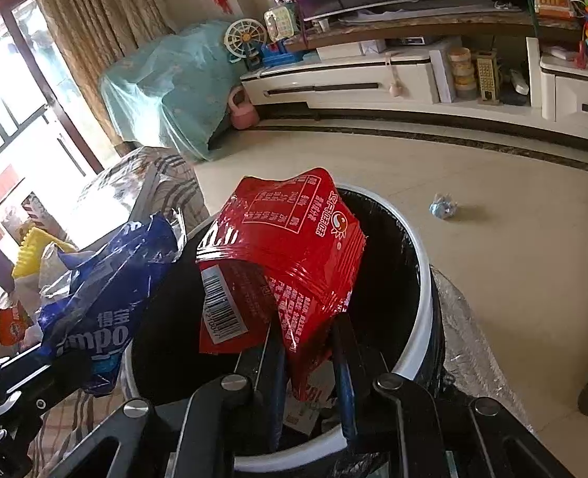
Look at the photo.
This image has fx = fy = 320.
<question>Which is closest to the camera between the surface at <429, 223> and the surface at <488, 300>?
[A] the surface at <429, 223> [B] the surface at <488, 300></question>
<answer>B</answer>
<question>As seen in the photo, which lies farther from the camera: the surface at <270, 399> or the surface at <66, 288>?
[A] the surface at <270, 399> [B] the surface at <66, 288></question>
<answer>B</answer>
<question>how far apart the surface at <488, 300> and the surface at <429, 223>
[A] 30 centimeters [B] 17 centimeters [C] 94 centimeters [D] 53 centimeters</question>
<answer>A</answer>
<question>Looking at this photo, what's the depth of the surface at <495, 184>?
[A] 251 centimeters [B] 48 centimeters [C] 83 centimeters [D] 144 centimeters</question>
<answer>C</answer>
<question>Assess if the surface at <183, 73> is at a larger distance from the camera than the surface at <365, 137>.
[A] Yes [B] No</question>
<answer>A</answer>
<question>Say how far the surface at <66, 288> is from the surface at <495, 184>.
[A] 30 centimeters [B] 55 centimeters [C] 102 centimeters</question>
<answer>C</answer>
